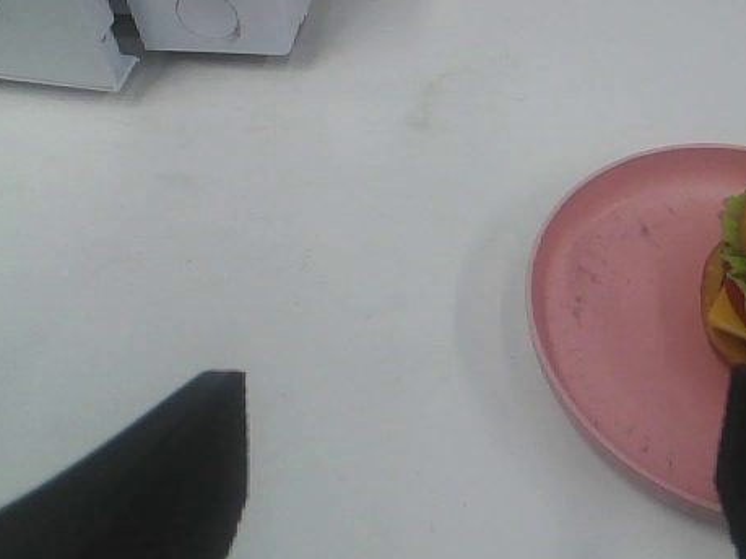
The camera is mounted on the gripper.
[request] Compared with the jaws, is the shallow round pink plate at x=634, y=369 on the left or the right? Answer in a sentence.
[reply] That's right.
[request] How far back from the lens is the shallow round pink plate at x=634, y=369? Answer in a sentence.
[reply] The depth is 382mm.
